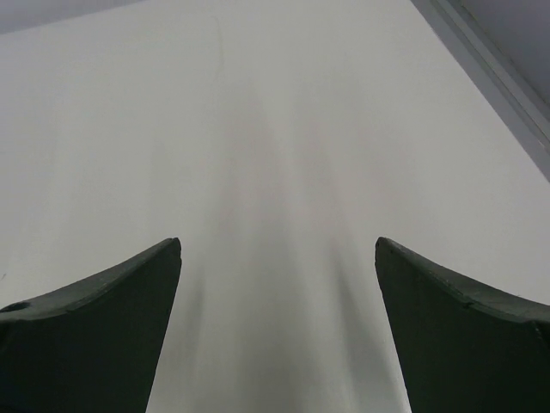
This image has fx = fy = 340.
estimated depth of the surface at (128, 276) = 10 centimeters
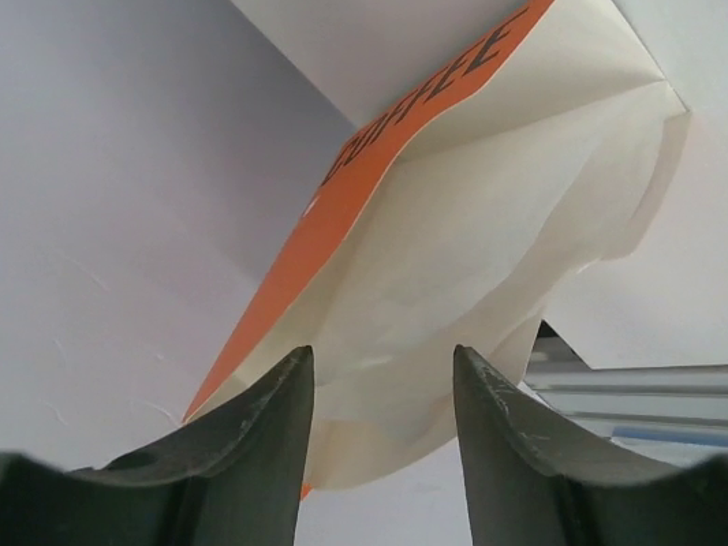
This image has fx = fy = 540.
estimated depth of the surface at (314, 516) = 25 centimeters
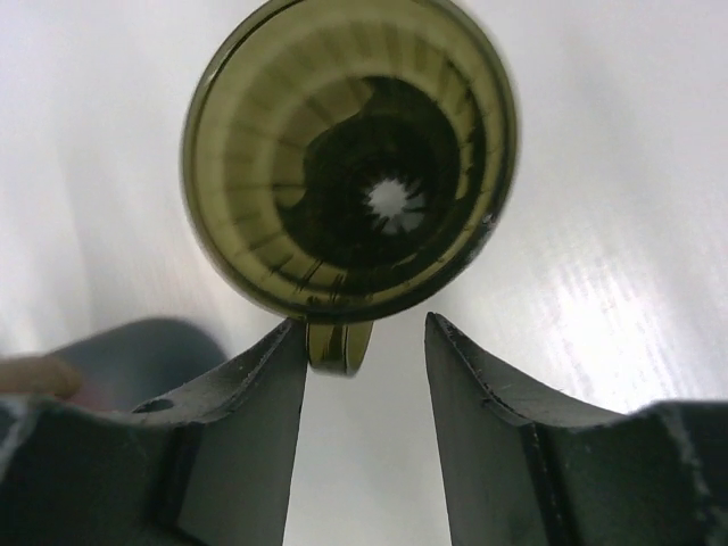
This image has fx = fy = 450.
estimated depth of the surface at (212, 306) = 23 centimeters
